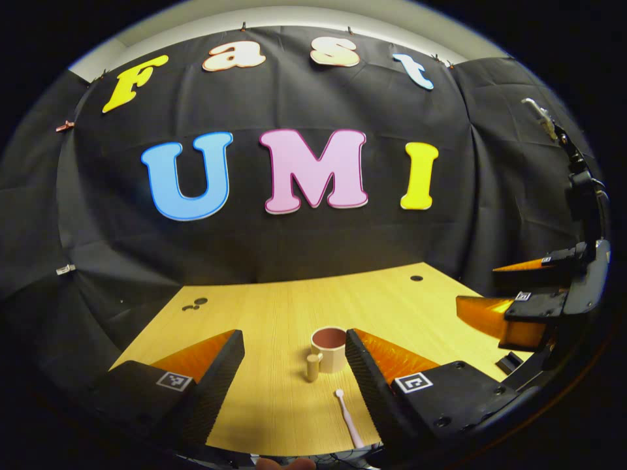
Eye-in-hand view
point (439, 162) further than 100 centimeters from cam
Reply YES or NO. NO.
